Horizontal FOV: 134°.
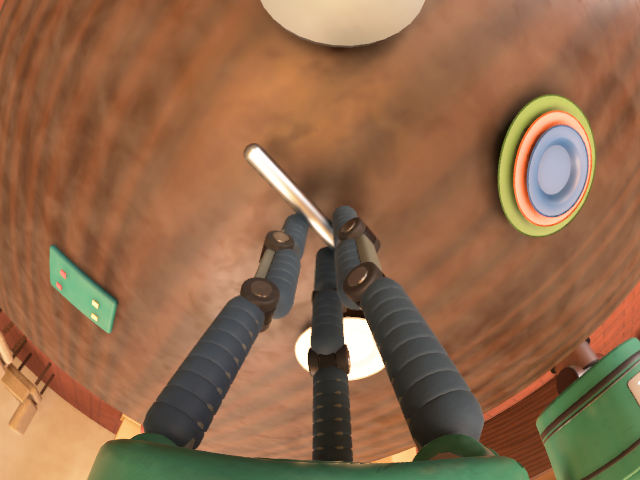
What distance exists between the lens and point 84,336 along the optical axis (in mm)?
304

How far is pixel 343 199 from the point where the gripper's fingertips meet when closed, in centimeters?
4.1

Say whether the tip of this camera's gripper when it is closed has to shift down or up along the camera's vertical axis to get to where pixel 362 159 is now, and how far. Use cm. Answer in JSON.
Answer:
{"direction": "up", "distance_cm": 5.5}

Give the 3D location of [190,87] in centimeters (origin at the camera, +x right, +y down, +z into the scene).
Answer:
(-9.0, -10.6, 15.5)

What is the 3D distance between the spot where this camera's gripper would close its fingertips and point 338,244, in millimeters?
38

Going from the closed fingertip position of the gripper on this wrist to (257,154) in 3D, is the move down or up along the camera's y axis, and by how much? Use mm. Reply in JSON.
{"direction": "up", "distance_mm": 48}

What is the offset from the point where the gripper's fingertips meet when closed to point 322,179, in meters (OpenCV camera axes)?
(0.000, -0.043, 0.018)

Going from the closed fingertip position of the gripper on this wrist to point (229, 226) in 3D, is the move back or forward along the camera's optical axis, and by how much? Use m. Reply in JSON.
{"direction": "forward", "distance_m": 0.038}

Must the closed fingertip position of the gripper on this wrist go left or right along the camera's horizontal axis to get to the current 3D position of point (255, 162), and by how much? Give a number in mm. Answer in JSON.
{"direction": "left", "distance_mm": 37}

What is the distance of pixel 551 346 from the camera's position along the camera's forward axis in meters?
0.28

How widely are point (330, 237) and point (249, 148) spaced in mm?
71

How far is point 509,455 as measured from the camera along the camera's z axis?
4.879 ft

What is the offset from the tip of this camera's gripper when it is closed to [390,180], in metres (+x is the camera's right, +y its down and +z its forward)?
(0.048, -0.043, 0.017)

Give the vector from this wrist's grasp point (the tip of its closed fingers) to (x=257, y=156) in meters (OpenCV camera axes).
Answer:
(-0.036, -0.047, -0.023)

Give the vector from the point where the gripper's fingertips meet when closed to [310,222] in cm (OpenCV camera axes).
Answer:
(-0.7, -1.1, -0.5)

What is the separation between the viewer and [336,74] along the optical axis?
0.497 feet

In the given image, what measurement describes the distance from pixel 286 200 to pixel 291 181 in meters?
0.01

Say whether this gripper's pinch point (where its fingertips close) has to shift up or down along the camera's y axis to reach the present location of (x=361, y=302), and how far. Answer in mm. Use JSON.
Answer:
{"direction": "down", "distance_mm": 20}

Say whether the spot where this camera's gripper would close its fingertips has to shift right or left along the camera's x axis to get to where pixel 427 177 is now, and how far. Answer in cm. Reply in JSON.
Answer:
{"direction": "right", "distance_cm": 7.5}
